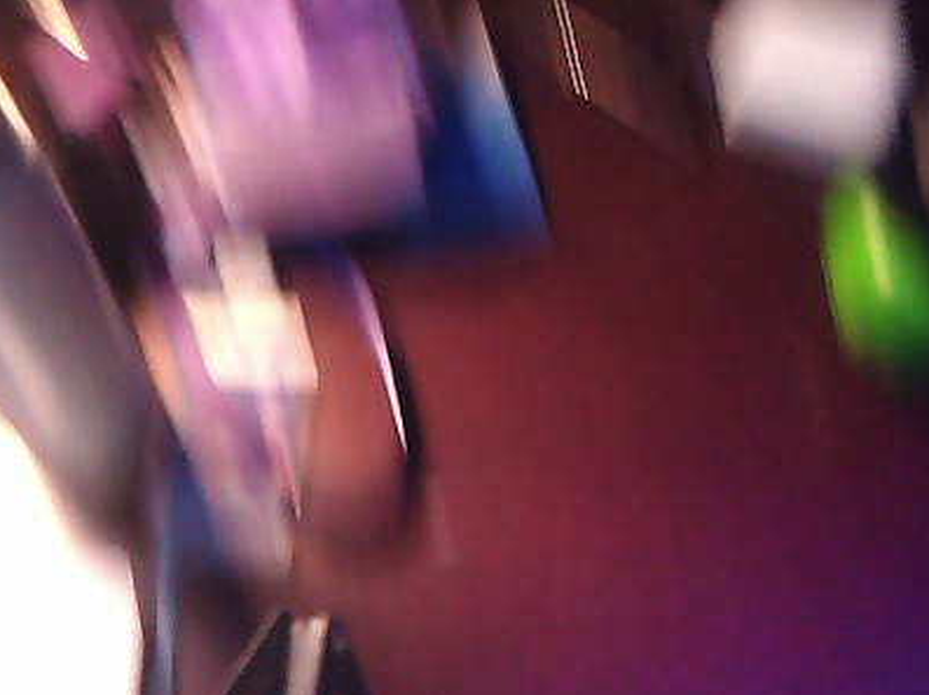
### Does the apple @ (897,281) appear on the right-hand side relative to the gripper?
Yep

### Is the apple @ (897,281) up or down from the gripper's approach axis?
Down

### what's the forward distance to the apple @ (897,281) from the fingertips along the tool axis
0.29 m

